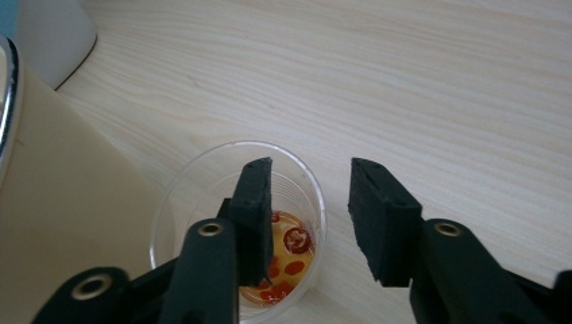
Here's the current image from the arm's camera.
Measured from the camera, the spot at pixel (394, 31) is 0.273m away.
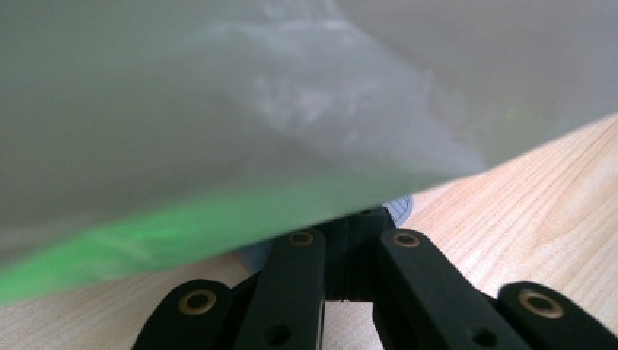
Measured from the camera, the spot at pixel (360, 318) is 0.095m away.
